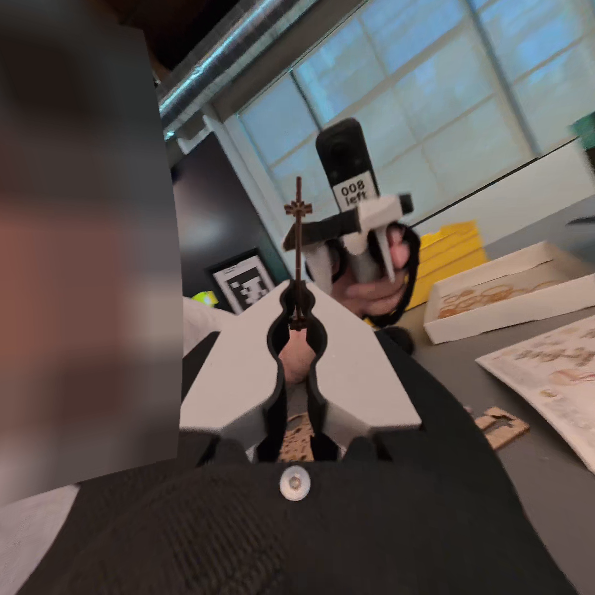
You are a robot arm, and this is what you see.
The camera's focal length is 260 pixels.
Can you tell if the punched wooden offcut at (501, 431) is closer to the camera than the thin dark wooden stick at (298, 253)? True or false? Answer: False
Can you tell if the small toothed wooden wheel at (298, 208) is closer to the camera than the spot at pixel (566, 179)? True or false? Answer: True
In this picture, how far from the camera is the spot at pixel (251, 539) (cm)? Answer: 4.2 cm
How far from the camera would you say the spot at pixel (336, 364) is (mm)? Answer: 81 mm
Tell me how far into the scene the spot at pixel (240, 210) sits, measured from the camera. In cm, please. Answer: 156.0 cm
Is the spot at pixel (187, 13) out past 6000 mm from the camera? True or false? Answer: False
